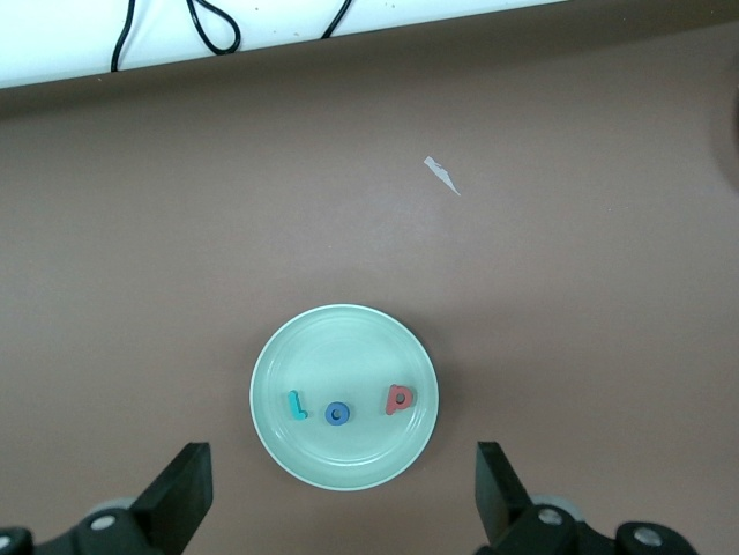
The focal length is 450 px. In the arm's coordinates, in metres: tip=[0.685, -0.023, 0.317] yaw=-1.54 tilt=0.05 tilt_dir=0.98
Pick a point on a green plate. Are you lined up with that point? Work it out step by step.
Green plate: at (340, 353)
Where the gripper would land: (375, 323)
Error right in the image ≈ -0.040 m
Error up in the image ≈ -0.034 m
Image right, in the arm's axes = (cos(yaw), sin(yaw)) = (cos(-1.54), sin(-1.54)) = (0.031, -1.000)
Image up, in the arm's axes = (-sin(yaw), cos(yaw)) = (1.000, 0.031)
Move = error right · image right + error up · image up = -0.040 · (0.031, -1.000) + (-0.034) · (1.000, 0.031) = (-0.035, 0.039) m
New position = tip + move = (0.685, -0.023) + (-0.035, 0.039) = (0.650, 0.016) m
Length of the move = √((-0.035)² + 0.039²) = 0.052 m
Lined up (within 0.02 m)? 0.052 ≥ 0.02, so no
